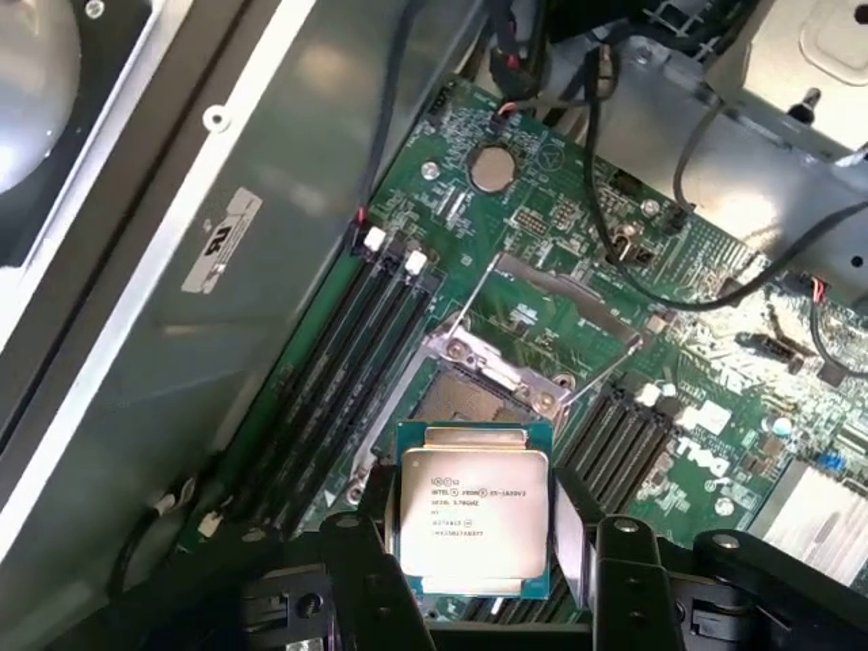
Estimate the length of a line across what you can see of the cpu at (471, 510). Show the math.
Actual size ≈ 4.4 cm
Opposite edges: (470, 596), (474, 424)
Apparent size = √((474 − 470)² + (596 − 424)²) = 172 px
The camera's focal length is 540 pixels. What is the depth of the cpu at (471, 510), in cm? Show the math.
Distance from the camera = focal length × actual size / apparent size = 540 × 4.4 / 172 = 13.8 cm
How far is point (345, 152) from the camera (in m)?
0.19
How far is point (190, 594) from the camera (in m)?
0.08
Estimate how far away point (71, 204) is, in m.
0.28
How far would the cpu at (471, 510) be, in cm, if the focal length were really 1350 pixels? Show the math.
Distance from the camera = focal length × actual size / apparent size = 1350 × 4.4 / 172 = 34.5 cm
